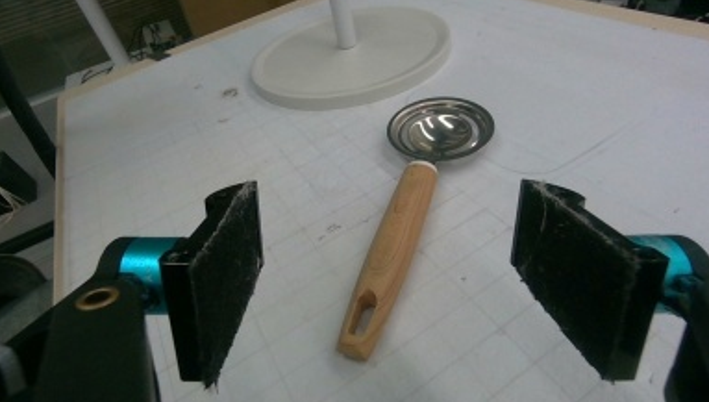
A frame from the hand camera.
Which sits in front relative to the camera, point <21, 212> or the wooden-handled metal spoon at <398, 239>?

wooden-handled metal spoon at <398, 239>

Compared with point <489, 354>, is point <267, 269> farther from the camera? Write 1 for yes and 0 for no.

1

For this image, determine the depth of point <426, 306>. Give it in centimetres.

19.6

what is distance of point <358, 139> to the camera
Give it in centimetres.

30.7

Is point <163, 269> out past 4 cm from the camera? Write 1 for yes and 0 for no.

1

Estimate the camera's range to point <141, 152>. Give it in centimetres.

35.5

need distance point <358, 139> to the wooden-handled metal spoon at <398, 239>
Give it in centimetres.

12.2

